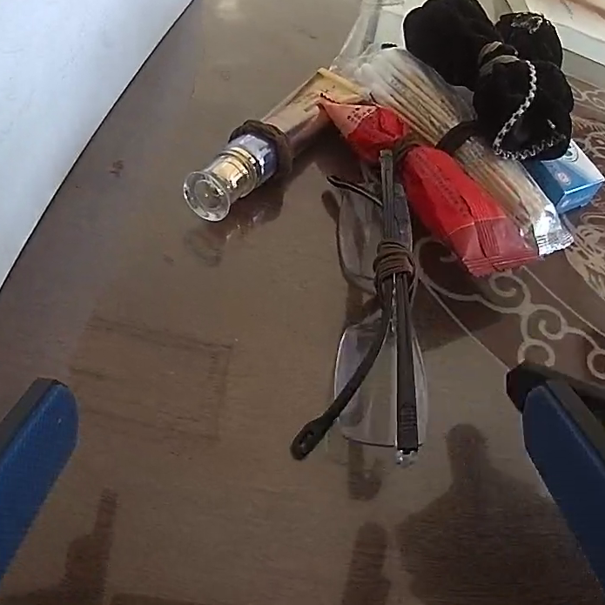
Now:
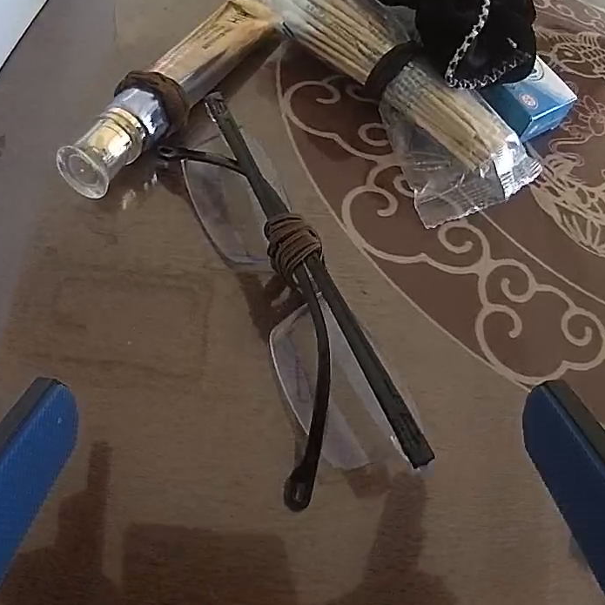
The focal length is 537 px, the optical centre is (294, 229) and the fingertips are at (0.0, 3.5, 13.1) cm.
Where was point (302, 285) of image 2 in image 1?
[386, 292]
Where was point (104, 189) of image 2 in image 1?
[224, 213]
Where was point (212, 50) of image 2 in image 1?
[308, 111]
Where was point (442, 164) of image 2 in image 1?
[492, 223]
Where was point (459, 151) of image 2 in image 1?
[505, 214]
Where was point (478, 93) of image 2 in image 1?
[520, 164]
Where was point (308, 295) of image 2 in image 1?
[388, 300]
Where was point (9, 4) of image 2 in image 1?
[129, 46]
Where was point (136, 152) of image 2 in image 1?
[249, 188]
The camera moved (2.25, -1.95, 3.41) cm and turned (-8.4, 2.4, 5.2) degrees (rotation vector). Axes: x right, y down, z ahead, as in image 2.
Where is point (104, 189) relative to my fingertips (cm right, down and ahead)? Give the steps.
In image 1: (224, 213)
Lens distortion: too large to triangulate
Depth ≈ 16.4 cm
Right of the camera ≈ -6.1 cm
Down from the camera ≈ -1.3 cm
From the fingertips = (right, down, depth) − fingertips = (-6.1, -1.3, 16.4) − (0.0, 3.5, 13.1) = (-6.1, -4.8, 3.3) cm
Between the fingers? no
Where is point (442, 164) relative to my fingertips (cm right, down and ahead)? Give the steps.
In image 1: (492, 223)
Lens distortion: small
Without the rotation = (492, 223) rotated by (8.4, -2.4, -5.2) degrees = (465, 127)
Disparity in y = 127 − 164 = -37 px
Pixels from centre = 127 − 229 = -102 px
Depth = (focal length × move down − pixels from centre × move ahead) / disparity = (537 × (-1.95) − (-102) × 3.41) / (-37) = (-1047.15 − (-347.82)) / (-37) = -699.33 / (-37) = 18.9 cm
Right of the camera ≈ 5.4 cm
Down from the camera ≈ -2.4 cm
From the fingertips = (right, down, depth) − fingertips = (5.4, -2.4, 18.9) − (0.0, 3.5, 13.1) = (5.4, -5.9, 5.8) cm
Between the fingers? no
